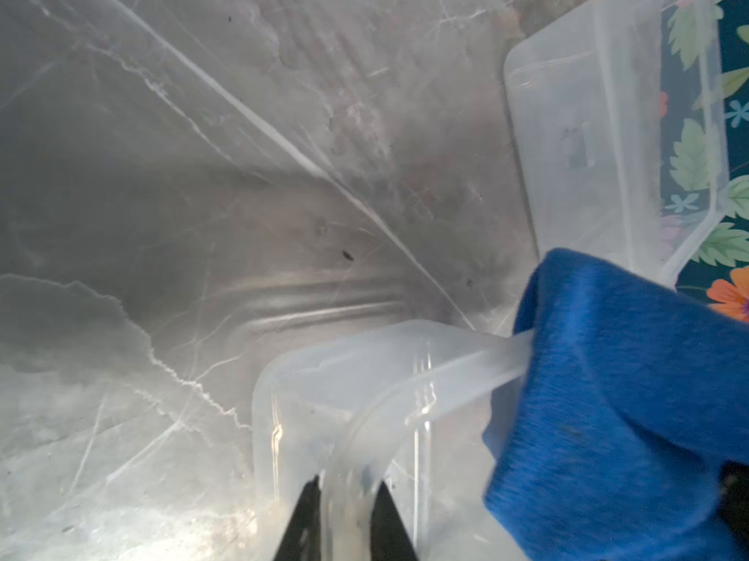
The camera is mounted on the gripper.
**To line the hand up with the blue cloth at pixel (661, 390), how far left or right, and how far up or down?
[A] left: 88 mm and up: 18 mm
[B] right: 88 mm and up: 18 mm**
[B]

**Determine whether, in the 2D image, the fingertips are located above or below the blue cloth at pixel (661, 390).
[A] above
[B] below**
[B]

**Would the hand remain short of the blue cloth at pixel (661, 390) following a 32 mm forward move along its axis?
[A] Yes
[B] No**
[B]

